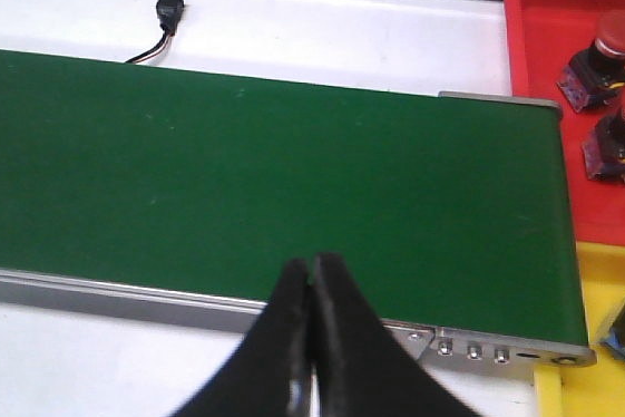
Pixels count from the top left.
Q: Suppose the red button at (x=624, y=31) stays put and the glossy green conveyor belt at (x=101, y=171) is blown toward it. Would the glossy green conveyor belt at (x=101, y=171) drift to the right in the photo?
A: Yes
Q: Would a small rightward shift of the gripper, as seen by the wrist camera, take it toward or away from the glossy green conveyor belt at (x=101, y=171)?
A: Away from
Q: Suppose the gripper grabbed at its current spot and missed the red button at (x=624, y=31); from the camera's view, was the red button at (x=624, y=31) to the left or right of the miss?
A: Right
